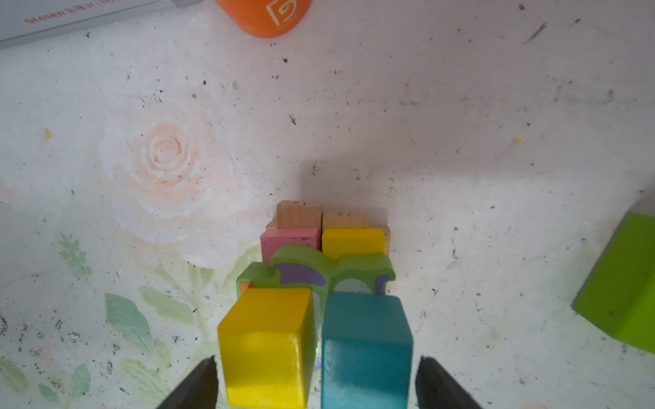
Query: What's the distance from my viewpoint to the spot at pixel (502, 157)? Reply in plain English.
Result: Maybe 15.9 cm.
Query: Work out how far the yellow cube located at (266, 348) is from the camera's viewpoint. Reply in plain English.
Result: The camera is 8.9 cm from the yellow cube located at (266, 348).
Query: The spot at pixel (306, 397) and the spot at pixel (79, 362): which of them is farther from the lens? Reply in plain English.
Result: The farther one is the spot at pixel (79, 362).
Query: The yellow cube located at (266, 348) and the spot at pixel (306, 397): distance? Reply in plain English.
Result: My estimate is 2.3 cm.
